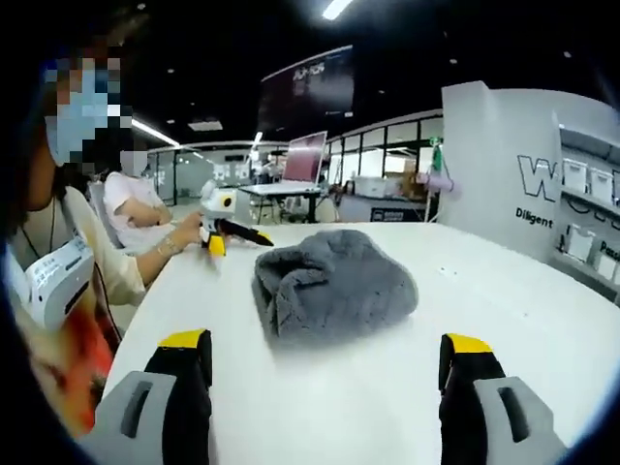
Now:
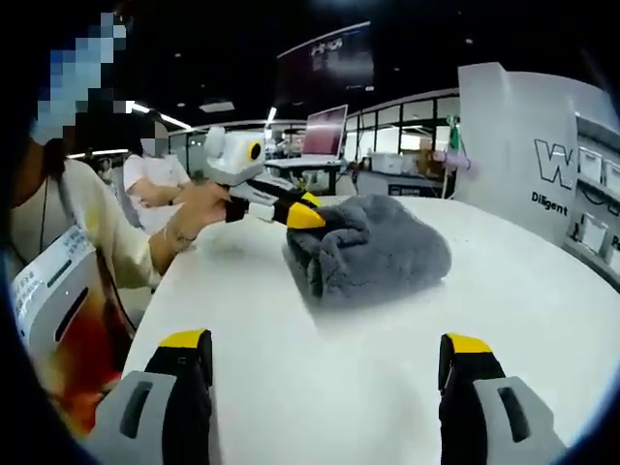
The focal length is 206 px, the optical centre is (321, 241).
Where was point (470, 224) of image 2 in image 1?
[448, 249]
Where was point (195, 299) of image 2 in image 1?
[167, 330]
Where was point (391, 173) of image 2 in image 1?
[375, 197]
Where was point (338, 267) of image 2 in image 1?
[292, 312]
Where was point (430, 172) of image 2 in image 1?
[414, 195]
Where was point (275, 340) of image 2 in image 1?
[235, 375]
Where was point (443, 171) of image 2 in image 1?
[426, 193]
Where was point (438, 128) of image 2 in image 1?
[422, 149]
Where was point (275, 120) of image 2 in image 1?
[262, 141]
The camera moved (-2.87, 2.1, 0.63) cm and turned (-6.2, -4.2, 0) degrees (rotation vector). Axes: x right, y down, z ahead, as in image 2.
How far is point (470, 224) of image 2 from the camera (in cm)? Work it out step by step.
Match in image 1: (448, 249)
Lens distortion: too large to triangulate
Depth ≈ 53.8 cm
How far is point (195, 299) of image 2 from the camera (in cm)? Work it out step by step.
Match in image 1: (167, 330)
Lens distortion: too large to triangulate
Depth ≈ 19.9 cm
